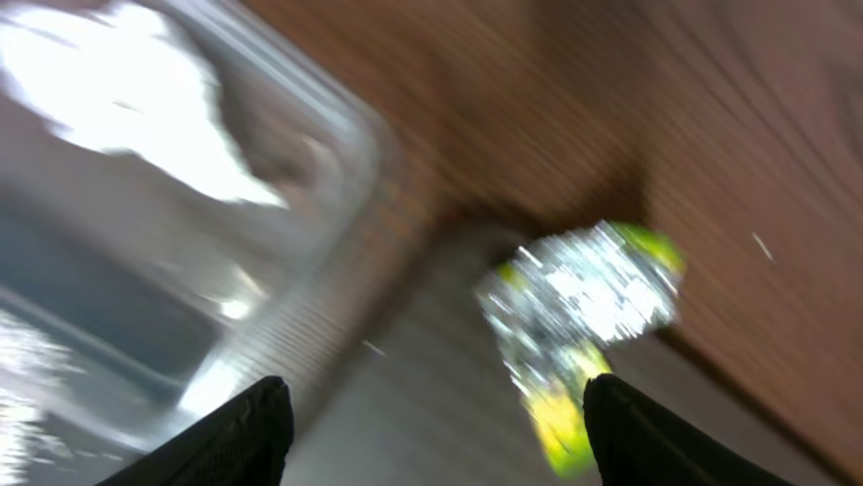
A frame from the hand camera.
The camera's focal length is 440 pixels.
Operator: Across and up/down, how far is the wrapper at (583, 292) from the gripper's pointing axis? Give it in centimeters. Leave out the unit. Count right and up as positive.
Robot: (+7.5, -4.7)
